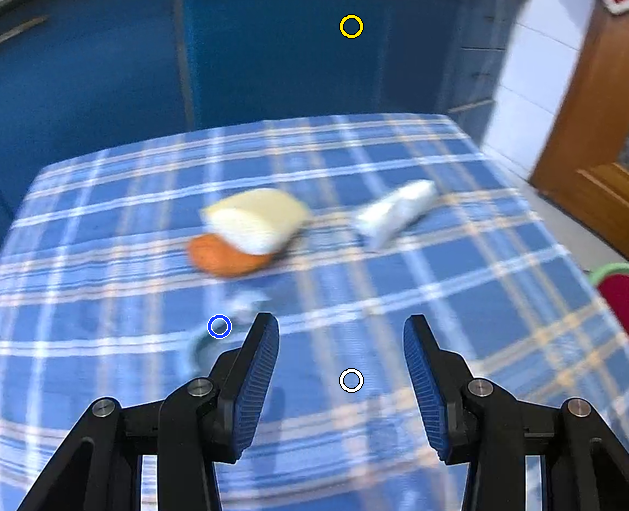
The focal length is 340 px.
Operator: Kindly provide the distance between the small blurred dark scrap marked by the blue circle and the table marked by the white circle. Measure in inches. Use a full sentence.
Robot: The estimated distance from the table marked by the white circle to the small blurred dark scrap marked by the blue circle is 3.4 in.
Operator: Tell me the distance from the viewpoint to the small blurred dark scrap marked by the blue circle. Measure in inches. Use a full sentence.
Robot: The small blurred dark scrap marked by the blue circle has a depth from the camera of 7.9 in.
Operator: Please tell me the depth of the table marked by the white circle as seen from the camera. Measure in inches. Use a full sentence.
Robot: The camera sees the table marked by the white circle at a depth of 7.6 in.
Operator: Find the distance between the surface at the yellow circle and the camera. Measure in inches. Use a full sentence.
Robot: Along the camera's viewing axis, the surface at the yellow circle is 23.5 in out.
